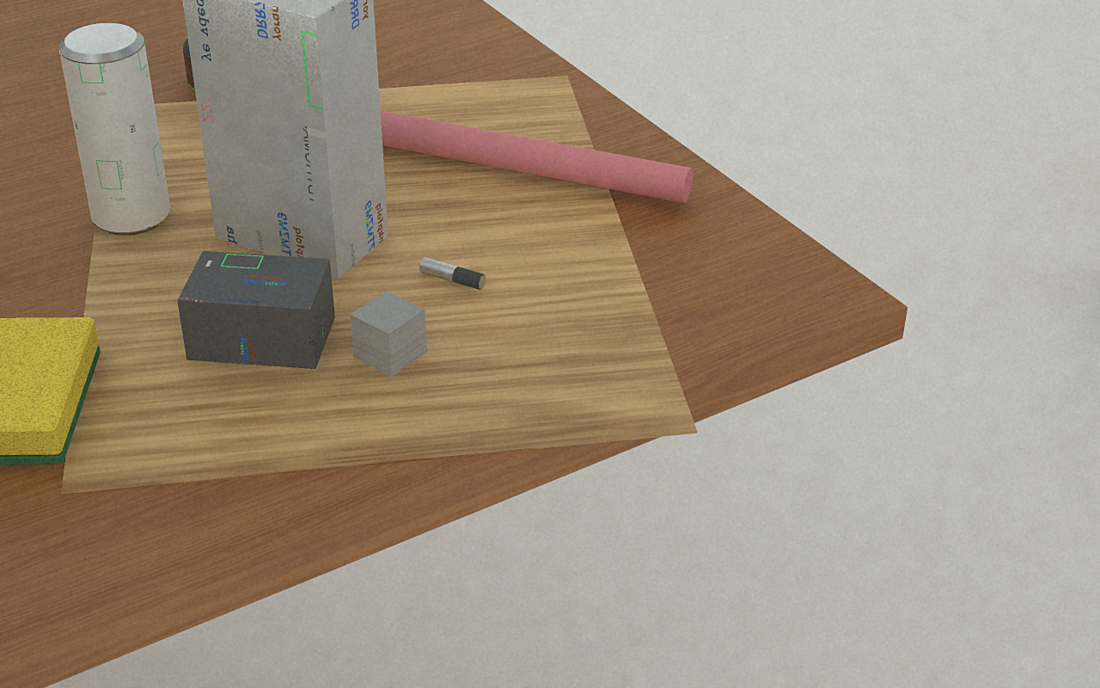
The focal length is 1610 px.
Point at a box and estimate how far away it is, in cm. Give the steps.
Position in the image: (257, 310)
Opposite edges: (178, 304), (334, 314)
Apparent size = sqrt((334 - 178)**2 + (314 - 304)**2) = 156 px
True size ~ 9.6 cm
Distance from the camera = focal length * true size / apparent size = 1610 * 9.6 / 156 = 99.1 cm
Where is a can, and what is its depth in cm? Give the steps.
Position in the image: (115, 127)
Opposite edges: (97, 24), (136, 233)
Apparent size = sqrt((136 - 97)**2 + (233 - 24)**2) = 213 px
True size ~ 13.9 cm
Distance from the camera = focal length * true size / apparent size = 1610 * 13.9 / 213 = 105.1 cm
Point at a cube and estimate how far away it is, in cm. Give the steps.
Position in the image: (388, 333)
Opposite edges: (350, 314), (426, 352)
Apparent size = sqrt((426 - 350)**2 + (352 - 314)**2) = 85 px
True size ~ 5.2 cm
Distance from the camera = focal length * true size / apparent size = 1610 * 5.2 / 85 = 98.5 cm
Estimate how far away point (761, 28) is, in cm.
343.3
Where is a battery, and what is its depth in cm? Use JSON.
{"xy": [452, 273], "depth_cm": 103.7}
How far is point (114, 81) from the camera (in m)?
1.02
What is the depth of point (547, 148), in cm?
113.6
